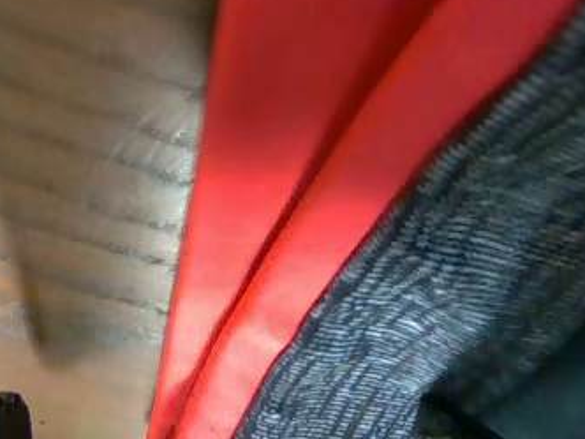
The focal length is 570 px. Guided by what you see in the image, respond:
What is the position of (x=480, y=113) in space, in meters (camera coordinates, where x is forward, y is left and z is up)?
(0.068, -0.021, 0.012)

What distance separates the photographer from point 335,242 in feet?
0.257

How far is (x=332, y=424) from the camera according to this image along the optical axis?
4.16 inches

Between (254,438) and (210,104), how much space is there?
6.7 centimetres

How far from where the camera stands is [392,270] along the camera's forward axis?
8.2 cm

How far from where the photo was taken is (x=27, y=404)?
10.8 cm

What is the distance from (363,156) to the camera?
7.1 centimetres

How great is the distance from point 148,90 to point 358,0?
0.083 feet

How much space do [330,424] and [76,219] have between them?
59 millimetres

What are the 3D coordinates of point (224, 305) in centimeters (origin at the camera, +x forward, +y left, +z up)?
(8.7, 1.1, -1.3)

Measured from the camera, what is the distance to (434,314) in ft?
0.289

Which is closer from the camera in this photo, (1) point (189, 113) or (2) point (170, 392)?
(1) point (189, 113)

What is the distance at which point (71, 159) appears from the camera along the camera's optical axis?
0.072m

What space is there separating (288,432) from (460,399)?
31mm

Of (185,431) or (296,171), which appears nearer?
(296,171)

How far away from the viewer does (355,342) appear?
0.300 feet

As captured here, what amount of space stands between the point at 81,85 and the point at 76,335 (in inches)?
1.88

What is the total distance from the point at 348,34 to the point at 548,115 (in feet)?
0.080

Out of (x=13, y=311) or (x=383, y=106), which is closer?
(x=383, y=106)

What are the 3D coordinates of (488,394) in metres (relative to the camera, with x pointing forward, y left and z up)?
(0.102, -0.033, -0.030)

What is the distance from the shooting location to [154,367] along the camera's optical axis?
0.100 m
